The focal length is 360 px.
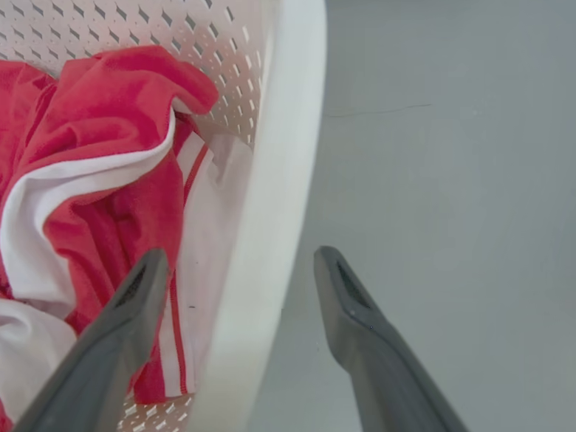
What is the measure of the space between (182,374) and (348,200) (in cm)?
15.2

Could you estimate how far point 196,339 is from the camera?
15.7 centimetres

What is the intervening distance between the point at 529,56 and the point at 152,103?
0.874 feet

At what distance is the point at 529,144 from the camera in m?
0.258

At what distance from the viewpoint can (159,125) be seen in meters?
0.130

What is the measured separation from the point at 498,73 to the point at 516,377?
196mm

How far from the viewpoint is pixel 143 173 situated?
12.8 cm

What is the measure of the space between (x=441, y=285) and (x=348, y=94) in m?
0.142

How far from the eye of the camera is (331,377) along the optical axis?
0.717ft

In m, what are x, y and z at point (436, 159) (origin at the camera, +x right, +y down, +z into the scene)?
(0.097, -0.037, 0.257)

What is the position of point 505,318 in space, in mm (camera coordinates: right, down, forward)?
(125, 60, 228)

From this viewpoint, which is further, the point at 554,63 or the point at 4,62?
the point at 554,63

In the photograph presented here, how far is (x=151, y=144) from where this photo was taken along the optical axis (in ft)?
0.417

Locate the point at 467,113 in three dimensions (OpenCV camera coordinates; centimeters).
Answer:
(11.9, -6.9, 26.5)

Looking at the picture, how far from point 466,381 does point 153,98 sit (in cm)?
22.0

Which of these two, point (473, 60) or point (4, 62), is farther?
point (473, 60)

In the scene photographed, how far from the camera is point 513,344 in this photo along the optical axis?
0.224m

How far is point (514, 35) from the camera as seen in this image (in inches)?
10.94

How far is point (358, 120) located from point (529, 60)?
12.2 centimetres

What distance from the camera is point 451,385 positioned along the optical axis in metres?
0.216

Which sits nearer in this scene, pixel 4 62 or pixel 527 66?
pixel 4 62
